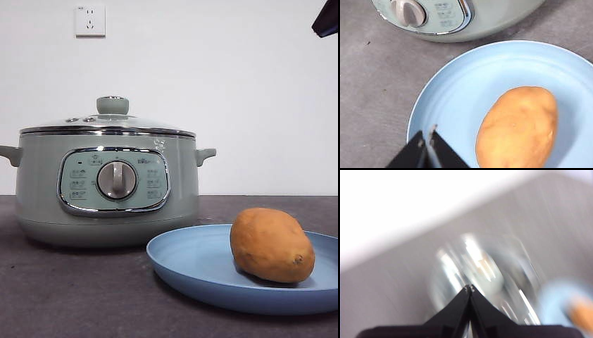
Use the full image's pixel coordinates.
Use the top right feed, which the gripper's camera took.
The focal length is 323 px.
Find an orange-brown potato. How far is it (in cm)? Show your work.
Position in the image: (518, 136)
Edges: (483, 120), (550, 152)
Size in pixels = √((550 − 483)² + (152 − 120)²) = 74 px
Actual size ≈ 6.0 cm
Depth = focal length × actual size / size in pixels = 323 × 6.0 / 74 = 26.2 cm
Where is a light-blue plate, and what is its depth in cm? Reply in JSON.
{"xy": [458, 85], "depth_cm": 35.8}
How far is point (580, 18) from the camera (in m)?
0.36
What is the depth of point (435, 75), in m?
0.35
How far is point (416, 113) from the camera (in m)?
0.34
